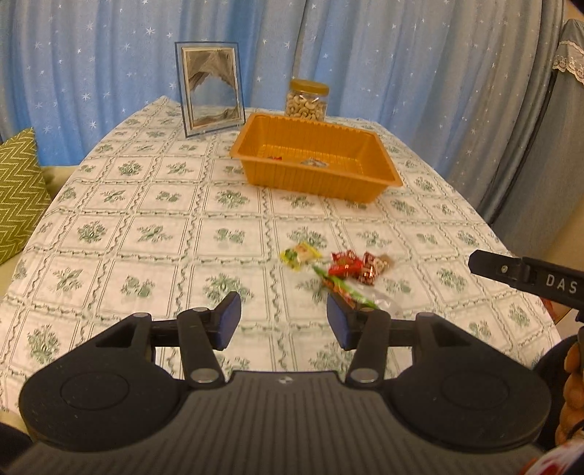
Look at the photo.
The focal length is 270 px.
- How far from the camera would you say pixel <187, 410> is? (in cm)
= 4.7
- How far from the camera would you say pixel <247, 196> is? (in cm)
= 42.2
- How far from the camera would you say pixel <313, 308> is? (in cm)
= 28.0
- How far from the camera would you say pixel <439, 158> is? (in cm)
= 100.0
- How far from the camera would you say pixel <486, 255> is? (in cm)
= 16.4
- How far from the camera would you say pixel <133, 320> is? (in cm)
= 8.4
